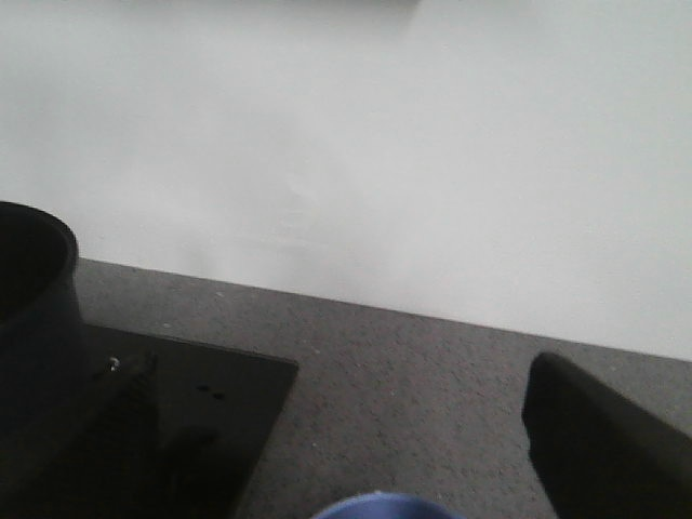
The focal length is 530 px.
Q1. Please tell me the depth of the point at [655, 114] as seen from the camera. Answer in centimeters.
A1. 39.3 centimeters

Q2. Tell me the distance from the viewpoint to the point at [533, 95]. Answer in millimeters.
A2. 400 millimeters

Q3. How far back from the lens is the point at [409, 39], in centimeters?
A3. 39.5 centimeters

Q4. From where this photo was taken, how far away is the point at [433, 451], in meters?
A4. 0.360 meters

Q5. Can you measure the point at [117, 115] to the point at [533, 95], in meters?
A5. 0.343 meters

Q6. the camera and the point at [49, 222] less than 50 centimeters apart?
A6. yes

